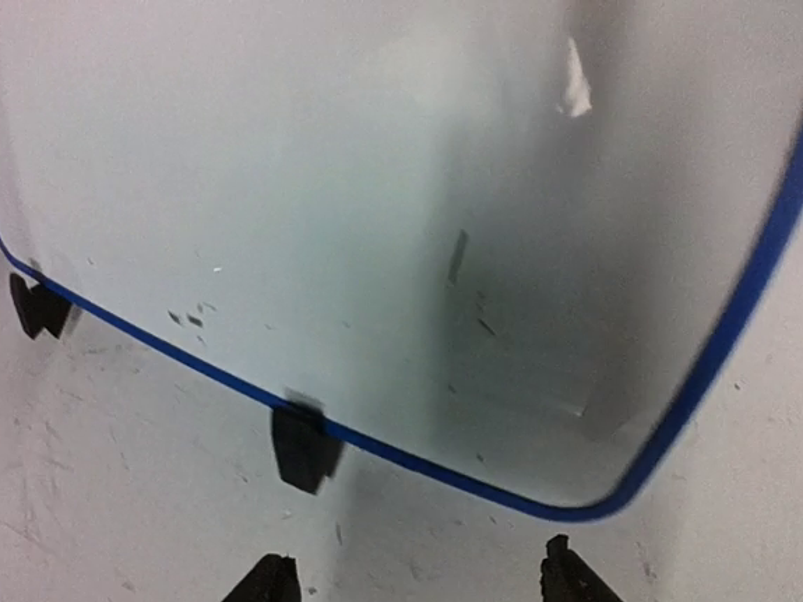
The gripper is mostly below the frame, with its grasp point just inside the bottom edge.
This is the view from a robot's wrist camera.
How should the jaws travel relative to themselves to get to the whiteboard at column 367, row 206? Estimate: 1.1cm to the left, 7.0cm up and 3.0cm forward.
